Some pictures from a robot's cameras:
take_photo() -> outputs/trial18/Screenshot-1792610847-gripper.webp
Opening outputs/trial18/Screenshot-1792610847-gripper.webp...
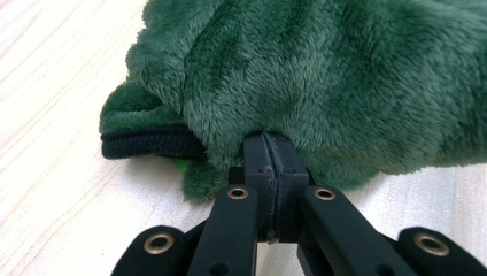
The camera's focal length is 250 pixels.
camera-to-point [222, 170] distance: 9.6 centimeters.
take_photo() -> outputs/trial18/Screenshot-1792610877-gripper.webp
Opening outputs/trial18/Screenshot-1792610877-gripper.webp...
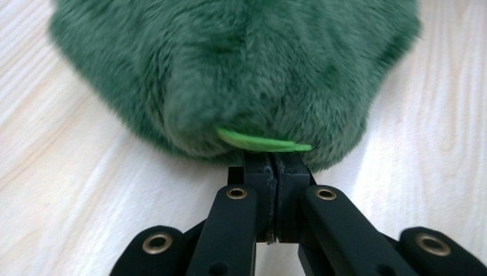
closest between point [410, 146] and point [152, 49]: Point [152, 49].
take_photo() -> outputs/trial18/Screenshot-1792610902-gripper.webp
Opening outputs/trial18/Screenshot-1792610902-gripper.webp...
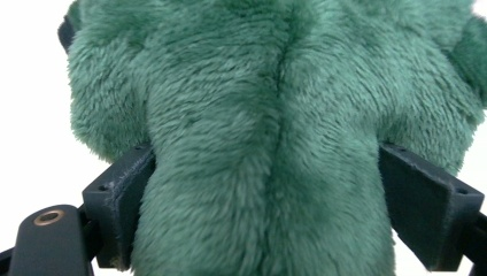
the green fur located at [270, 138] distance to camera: 7.0 centimeters.
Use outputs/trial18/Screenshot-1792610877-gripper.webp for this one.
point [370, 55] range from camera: 9.2 centimeters.
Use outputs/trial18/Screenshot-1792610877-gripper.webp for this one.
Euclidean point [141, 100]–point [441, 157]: 14.3 centimeters.
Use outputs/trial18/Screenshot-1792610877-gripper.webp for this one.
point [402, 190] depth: 11.8 centimeters.
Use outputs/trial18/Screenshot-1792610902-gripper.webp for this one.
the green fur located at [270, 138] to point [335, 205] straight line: 2.5 centimeters.
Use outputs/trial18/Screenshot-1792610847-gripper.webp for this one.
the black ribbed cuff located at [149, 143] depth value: 10.9 centimeters.
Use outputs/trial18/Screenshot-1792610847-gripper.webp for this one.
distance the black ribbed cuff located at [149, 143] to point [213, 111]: 3.3 centimeters.
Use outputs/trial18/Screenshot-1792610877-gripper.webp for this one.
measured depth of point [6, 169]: 12.1 centimeters.
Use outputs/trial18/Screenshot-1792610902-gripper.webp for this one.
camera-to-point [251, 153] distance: 6.8 centimeters.
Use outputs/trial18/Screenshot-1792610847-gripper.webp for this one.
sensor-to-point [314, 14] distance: 9.2 centimeters.
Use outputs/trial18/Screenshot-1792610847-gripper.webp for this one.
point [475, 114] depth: 8.0 centimeters.
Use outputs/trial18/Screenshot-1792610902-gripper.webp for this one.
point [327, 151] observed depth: 7.2 centimeters.
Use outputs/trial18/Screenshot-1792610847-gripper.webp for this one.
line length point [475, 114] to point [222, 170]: 8.7 centimeters.
